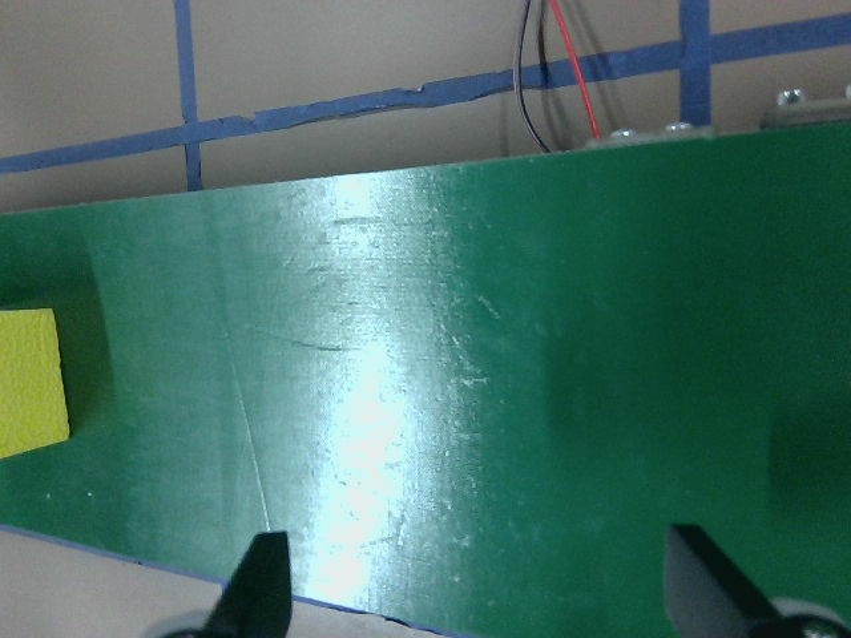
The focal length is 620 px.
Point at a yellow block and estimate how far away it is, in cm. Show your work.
Pixel: (33, 412)
Edge pixels: (34, 310), (34, 448)
Size in the image = 448 - 310 = 138 px
True size ≈ 5.8 cm
Depth = focal length · true size / size in the image = 620 · 5.8 / 138 = 26.1 cm
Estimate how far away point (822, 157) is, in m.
0.149
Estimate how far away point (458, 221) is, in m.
0.187
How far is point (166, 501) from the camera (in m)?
0.249
